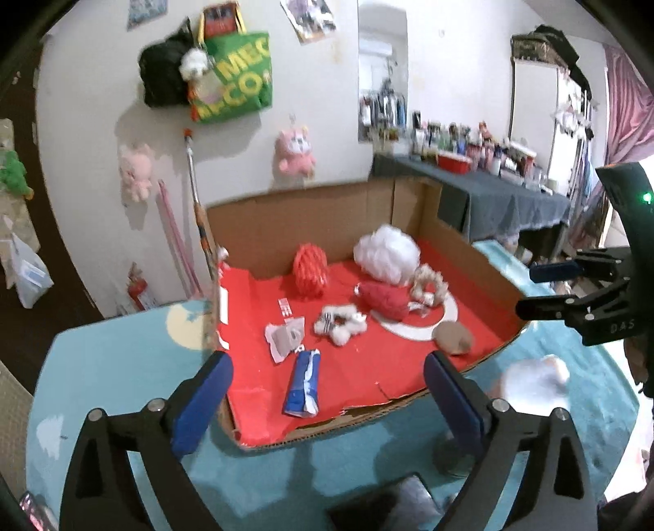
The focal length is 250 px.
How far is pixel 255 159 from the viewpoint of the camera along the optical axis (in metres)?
1.034

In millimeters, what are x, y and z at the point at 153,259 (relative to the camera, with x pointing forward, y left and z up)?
(1114, 939, 129)

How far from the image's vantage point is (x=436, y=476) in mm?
161

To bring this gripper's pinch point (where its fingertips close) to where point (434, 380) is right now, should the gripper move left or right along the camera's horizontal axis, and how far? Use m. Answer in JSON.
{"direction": "right", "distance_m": 0.046}

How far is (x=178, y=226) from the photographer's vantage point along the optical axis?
106.6 cm

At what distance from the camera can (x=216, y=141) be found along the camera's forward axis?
2.999 ft

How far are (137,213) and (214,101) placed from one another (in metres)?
0.672

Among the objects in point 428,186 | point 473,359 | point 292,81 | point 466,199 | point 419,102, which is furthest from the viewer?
point 419,102

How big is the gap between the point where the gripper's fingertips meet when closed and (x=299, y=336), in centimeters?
15.7

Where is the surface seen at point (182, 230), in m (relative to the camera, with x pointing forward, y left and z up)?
(1.086, 0.723, 0.267)

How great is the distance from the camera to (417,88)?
99.7 cm

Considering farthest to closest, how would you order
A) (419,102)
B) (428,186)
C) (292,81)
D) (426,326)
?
(419,102)
(292,81)
(428,186)
(426,326)

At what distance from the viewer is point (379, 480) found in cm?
16.6

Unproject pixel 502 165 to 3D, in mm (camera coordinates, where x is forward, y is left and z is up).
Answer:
(1078, -1025, 689)

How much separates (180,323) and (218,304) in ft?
0.383

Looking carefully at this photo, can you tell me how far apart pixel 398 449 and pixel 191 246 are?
50.33 inches

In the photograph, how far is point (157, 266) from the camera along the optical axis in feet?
3.766

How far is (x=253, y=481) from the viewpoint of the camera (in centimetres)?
16.4

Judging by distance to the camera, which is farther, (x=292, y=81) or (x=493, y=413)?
(x=292, y=81)

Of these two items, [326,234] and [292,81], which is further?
[292,81]

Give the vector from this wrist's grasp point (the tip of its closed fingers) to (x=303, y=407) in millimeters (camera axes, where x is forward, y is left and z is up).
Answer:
(78, 21, -79)

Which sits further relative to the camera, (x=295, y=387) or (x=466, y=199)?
(x=466, y=199)

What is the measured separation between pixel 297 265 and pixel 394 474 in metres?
0.273

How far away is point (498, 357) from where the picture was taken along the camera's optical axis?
0.259m

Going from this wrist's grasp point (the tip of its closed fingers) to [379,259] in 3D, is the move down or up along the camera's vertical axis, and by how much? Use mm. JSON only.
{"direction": "up", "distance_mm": 69}

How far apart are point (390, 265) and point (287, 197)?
17.2cm

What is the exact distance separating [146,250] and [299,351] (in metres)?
1.244
